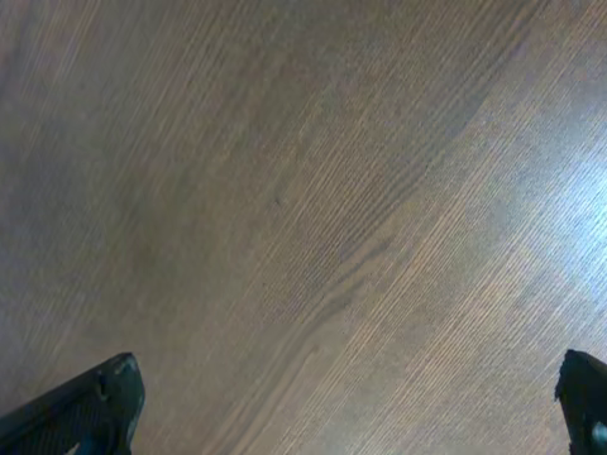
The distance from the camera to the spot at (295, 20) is 287 mm.
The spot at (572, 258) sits 267 mm from the camera.
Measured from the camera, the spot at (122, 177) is 330 mm away.
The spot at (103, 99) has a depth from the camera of 325 mm.
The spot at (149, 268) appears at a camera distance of 334 mm.
